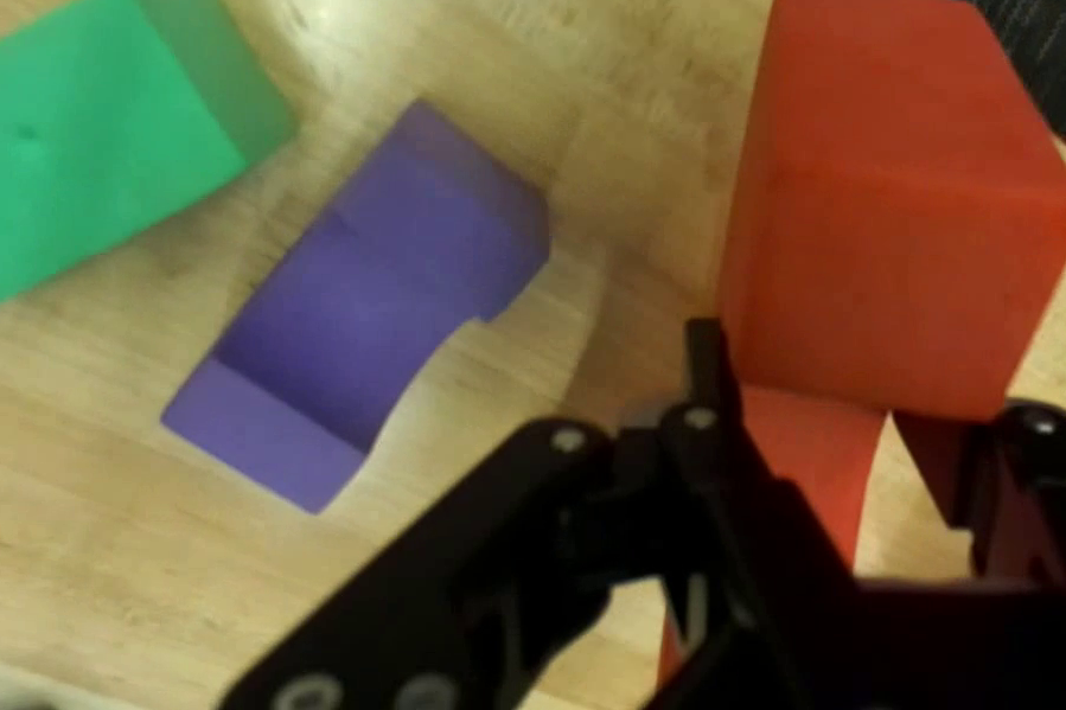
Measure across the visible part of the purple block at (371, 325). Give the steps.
Actual size ≈ 3.5 cm
Edge pixels: (286, 252), (421, 368)
Size in the image = √((421 - 286)² + (368 - 252)²) = 178 px
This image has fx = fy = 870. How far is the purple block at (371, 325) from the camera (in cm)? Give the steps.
Distance = focal length · actual size / size in the image = 870 · 3.5 / 178 = 17.1 cm
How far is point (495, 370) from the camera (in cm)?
21.6
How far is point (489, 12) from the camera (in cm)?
18.5
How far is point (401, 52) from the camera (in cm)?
18.5
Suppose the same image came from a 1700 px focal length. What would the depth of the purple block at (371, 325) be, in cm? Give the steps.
Distance = focal length · actual size / size in the image = 1700 · 3.5 / 178 = 33.4 cm
